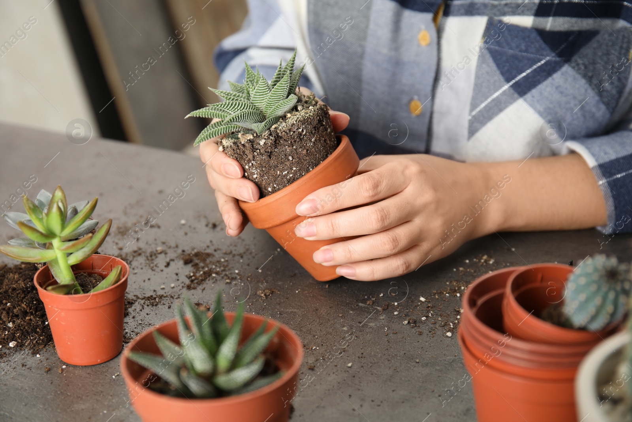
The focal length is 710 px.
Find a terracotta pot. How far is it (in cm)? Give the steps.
Pixel: (288, 200)
Opposite edges: (282, 245), (344, 136)
Span in the image = sqrt((344 - 282)^2 + (245 - 136)^2) = 125 px
Actual span ≈ 9.7 cm
Distance from the camera = focal length * actual span / span in the image = 710 * 9.7 / 125 = 55.1 cm
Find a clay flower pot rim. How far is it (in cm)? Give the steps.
Pixel: (219, 399)
Opposite edges: (121, 369), (300, 366)
Span in the image = sqrt((300 - 121)^2 + (369 - 366)^2) = 179 px
Actual span ≈ 9.8 cm
Distance from the camera = focal length * actual span / span in the image = 710 * 9.8 / 179 = 38.9 cm
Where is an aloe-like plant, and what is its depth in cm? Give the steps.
Pixel: (209, 356)
Opposite edges: (128, 356), (280, 371)
Span in the image = sqrt((280 - 128)^2 + (371 - 356)^2) = 153 px
Actual span ≈ 8.5 cm
Distance from the camera = focal length * actual span / span in the image = 710 * 8.5 / 153 = 39.4 cm
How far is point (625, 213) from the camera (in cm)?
62.8
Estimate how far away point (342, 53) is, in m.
0.766
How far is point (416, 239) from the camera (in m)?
0.570
